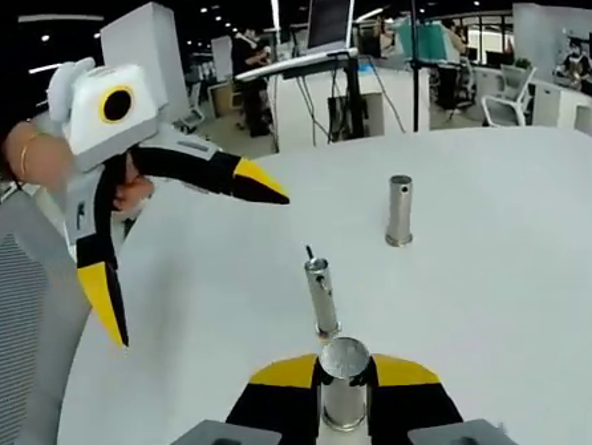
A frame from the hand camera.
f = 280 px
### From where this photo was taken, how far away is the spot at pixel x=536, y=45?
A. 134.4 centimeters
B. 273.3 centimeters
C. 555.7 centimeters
B. 273.3 centimeters

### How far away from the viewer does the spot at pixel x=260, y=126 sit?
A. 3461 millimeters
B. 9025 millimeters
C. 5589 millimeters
A. 3461 millimeters

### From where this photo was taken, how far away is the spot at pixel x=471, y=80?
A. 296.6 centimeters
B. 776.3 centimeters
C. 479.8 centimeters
A. 296.6 centimeters

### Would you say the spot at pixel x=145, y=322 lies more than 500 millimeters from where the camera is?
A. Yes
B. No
B. No

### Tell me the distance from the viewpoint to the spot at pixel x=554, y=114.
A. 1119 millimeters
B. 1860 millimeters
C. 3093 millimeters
B. 1860 millimeters

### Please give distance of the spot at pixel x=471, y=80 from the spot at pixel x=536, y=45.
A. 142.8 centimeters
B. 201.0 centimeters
B. 201.0 centimeters

